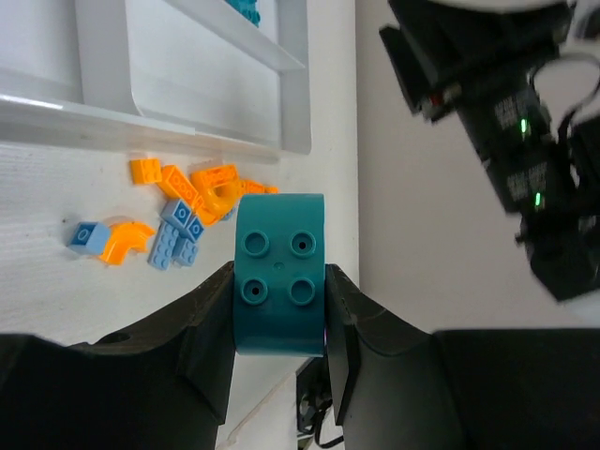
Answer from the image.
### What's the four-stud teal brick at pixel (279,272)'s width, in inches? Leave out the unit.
1.2

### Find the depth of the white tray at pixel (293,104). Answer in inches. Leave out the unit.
16.8

